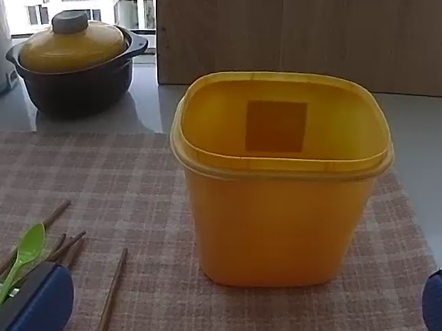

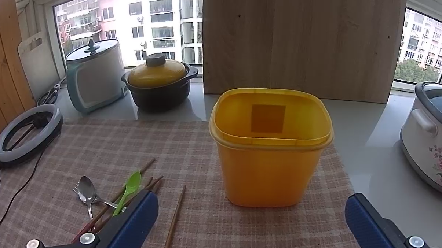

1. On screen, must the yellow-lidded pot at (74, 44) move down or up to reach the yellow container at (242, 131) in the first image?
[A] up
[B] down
[B] down
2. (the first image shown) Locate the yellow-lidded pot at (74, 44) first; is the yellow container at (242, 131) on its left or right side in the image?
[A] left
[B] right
[B] right
